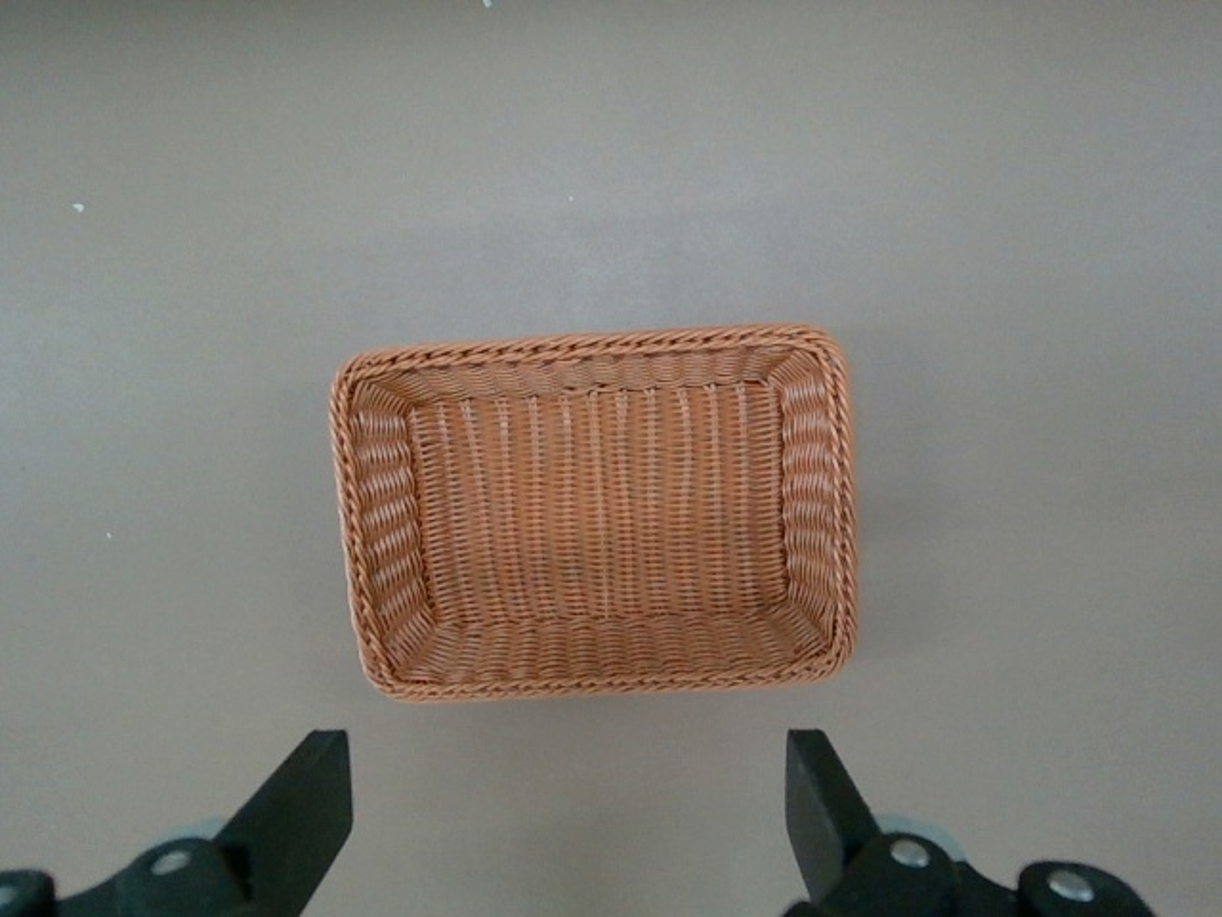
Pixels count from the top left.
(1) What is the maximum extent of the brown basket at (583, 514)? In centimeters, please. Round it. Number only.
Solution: 34
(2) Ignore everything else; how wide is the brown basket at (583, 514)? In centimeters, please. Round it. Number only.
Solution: 24
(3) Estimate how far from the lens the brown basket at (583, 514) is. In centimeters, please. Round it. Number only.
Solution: 55
